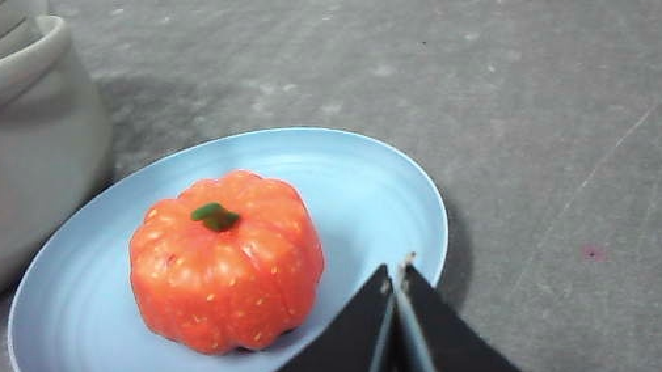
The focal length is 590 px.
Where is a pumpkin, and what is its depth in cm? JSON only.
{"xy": [226, 261], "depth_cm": 22.6}
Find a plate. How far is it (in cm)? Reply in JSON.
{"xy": [361, 182], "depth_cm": 33.6}
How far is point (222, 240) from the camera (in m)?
0.234
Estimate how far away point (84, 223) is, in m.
0.311
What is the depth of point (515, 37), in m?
0.487
